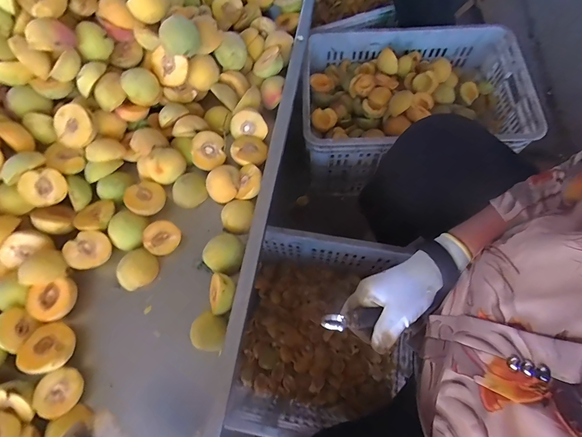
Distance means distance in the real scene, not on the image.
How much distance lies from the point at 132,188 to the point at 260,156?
0.21 meters

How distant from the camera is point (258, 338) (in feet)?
2.60

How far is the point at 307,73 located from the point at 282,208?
0.37 metres

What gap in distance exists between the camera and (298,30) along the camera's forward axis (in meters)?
0.63

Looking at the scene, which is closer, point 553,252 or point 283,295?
point 553,252

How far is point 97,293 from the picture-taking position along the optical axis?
1.697ft

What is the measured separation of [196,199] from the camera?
0.53 m

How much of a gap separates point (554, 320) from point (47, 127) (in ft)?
2.19

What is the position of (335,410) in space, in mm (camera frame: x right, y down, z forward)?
(97, 422, 695)

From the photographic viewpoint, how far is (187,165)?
0.55 metres

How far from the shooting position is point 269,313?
0.82 m

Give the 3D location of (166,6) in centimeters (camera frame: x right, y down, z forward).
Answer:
(-20.3, -34.5, 51.6)

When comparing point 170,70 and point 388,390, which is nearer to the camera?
point 170,70

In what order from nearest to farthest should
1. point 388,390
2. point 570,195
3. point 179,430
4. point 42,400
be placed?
point 570,195, point 42,400, point 179,430, point 388,390

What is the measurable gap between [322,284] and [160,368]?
42.6 cm

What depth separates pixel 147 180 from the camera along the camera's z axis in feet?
1.72

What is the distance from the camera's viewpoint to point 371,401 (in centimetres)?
74.2

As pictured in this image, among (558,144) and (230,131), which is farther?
(558,144)

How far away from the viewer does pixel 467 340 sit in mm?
303

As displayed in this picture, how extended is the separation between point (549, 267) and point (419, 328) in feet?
0.76

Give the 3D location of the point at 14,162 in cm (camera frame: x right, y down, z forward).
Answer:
(-39.7, -7.9, 45.3)

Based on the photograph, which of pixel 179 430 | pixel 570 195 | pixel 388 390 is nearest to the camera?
pixel 570 195

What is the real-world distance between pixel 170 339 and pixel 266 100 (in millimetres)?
459
